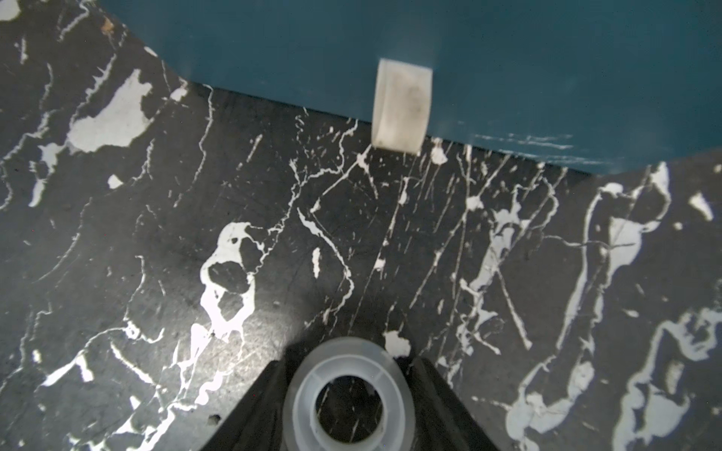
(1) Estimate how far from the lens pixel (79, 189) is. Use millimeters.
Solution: Its depth is about 106 mm.
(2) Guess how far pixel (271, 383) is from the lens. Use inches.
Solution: It's roughly 3.1 in from the lens.
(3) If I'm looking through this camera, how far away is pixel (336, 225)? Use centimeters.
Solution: It's roughly 10.4 cm from the lens.
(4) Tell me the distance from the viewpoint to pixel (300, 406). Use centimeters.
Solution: Approximately 8.3 cm.
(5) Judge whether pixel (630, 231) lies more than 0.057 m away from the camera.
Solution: Yes.
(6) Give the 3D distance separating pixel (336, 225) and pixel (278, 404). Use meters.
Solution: approx 0.059 m
